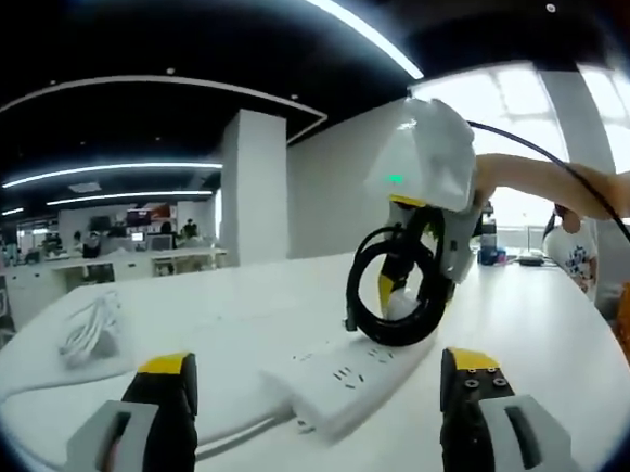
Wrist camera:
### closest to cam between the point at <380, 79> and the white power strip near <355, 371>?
white power strip near <355, 371>

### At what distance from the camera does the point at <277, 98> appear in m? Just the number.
2.55

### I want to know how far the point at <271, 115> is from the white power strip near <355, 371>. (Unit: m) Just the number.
3.57

